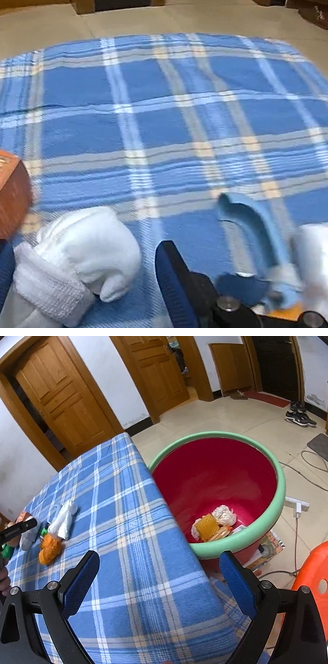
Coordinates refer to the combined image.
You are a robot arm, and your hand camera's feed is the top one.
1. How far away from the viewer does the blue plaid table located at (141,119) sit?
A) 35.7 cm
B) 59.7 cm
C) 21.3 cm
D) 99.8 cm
C
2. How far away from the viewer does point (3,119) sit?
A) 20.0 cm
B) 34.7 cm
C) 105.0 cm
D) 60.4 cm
A
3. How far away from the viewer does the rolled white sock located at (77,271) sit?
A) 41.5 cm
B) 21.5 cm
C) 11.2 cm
C
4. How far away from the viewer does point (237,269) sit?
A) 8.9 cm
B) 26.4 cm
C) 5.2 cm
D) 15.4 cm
D
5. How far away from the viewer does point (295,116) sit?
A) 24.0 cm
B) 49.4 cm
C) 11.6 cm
A
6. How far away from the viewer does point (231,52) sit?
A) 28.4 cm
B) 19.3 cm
A
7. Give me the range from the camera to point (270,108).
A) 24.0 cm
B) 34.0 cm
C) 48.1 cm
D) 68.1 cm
A
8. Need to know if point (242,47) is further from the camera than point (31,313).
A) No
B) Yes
B
